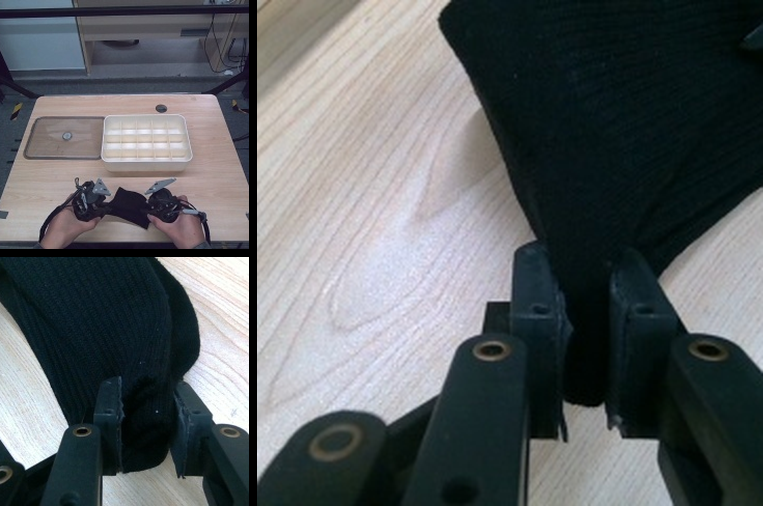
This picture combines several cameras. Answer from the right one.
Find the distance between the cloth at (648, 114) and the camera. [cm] The camera is 10.7 cm from the cloth at (648, 114).
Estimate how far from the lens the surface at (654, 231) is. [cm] Looks like 11.4 cm.
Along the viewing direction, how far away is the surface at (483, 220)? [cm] Close to 15.0 cm.
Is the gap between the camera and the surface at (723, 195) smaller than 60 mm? no
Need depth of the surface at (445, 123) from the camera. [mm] Depth: 157 mm.
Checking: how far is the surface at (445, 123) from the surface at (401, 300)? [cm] Just about 6.2 cm.
